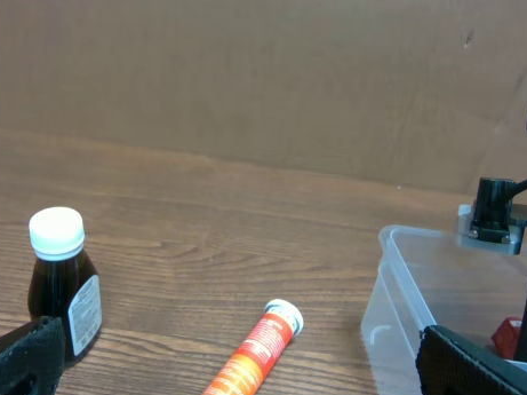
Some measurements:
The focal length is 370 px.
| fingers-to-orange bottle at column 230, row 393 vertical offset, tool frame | 13.1 cm down |
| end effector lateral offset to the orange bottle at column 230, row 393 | 0.6 cm to the left |
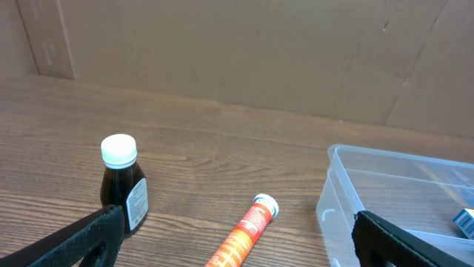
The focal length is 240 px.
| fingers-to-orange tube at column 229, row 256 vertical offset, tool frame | 13.0 cm down |
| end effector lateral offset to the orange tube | 0.7 cm to the left |
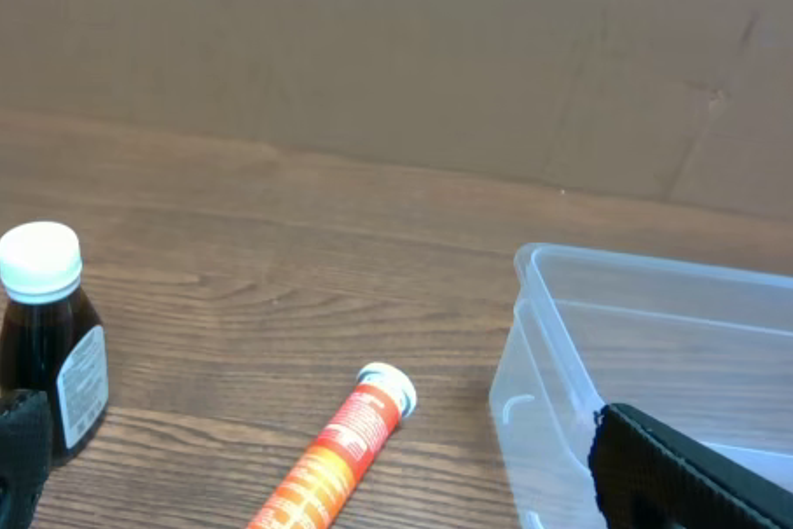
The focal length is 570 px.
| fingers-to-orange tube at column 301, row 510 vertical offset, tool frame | 13.0 cm down |
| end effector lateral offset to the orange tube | 0.7 cm to the left |
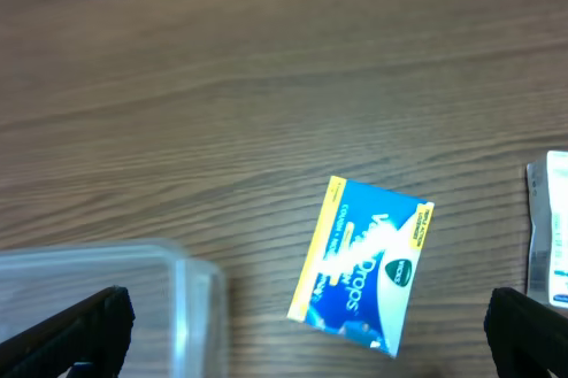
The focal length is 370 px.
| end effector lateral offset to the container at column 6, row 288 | 27.7 cm to the left |
